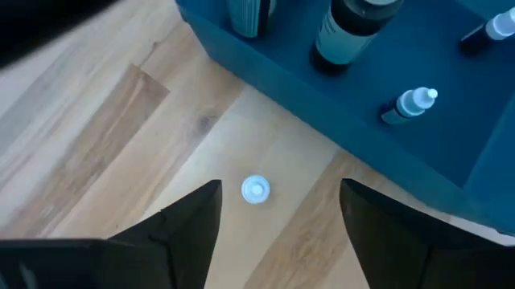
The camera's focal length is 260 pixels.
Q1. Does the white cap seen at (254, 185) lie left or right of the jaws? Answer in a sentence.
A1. To bring the tool in line with the white cap seen at (254, 185), nudge it left.

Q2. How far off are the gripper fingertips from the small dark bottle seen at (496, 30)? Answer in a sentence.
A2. Measured from the fingertips, the small dark bottle seen at (496, 30) is 21.0 cm away.

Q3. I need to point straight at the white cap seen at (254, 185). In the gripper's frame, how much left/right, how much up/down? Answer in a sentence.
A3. In the end effector's frame, pointing the fingers straight at the white cap seen at (254, 185) calls for a shift of 1.3 cm to the left and 2.2 cm down.

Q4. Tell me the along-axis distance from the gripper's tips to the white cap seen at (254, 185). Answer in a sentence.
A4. Along the gripper's pointing direction, the white cap seen at (254, 185) lies ahead of the fingertips by 4.6 cm.

